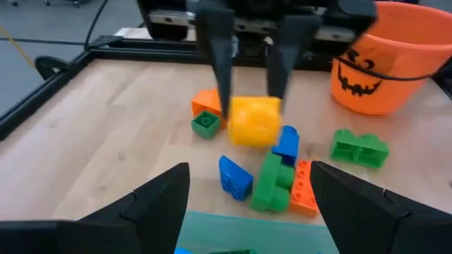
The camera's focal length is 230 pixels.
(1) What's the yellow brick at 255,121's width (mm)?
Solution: 31 millimetres
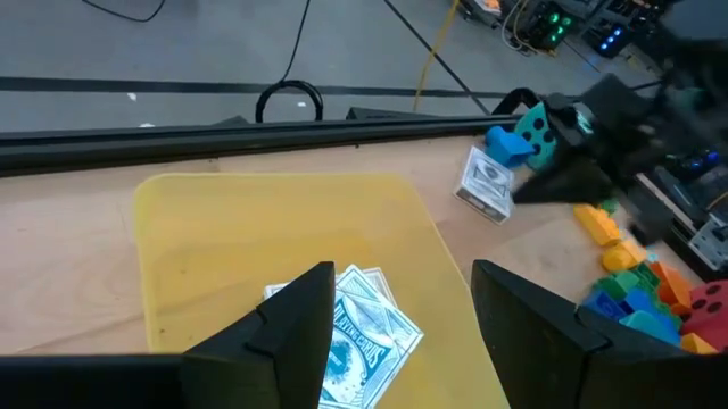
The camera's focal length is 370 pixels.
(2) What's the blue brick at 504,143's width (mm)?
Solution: 65 millimetres
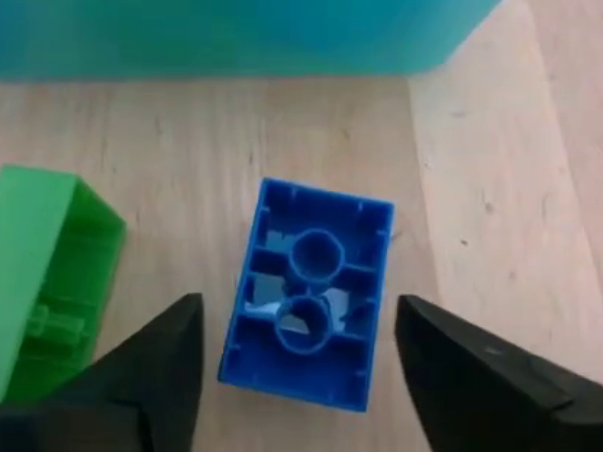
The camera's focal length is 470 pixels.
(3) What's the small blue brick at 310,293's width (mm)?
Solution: 30 millimetres
